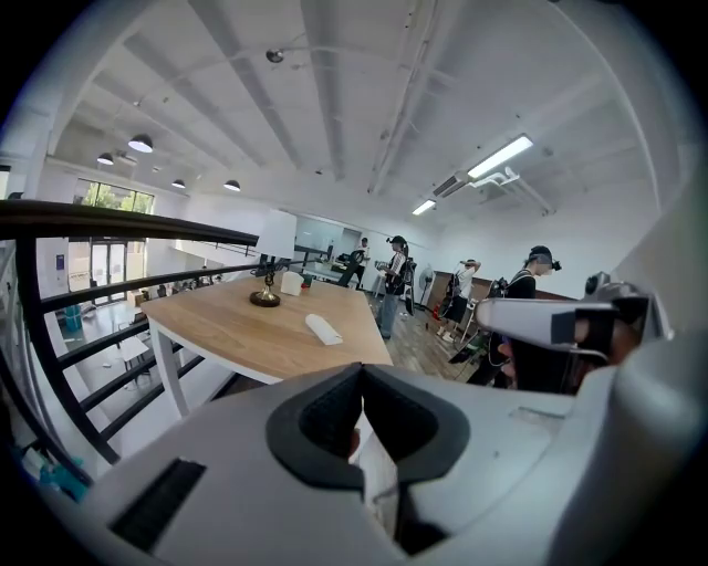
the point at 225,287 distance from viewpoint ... 0.66 m
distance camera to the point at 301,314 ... 0.66 m
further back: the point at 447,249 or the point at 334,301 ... the point at 447,249
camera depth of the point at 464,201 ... 3.68 m
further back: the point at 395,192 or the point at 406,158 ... the point at 395,192
